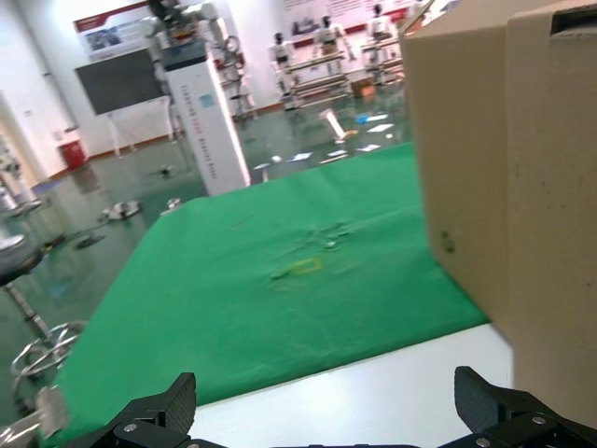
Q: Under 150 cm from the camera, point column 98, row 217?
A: no
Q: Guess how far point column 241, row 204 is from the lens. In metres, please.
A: 0.722 m
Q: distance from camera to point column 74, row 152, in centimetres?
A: 482.6 cm
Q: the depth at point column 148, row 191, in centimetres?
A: 340.2 cm
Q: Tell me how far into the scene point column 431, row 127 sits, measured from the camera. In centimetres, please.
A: 29.7 cm
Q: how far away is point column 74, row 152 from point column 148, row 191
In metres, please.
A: 2.223 m
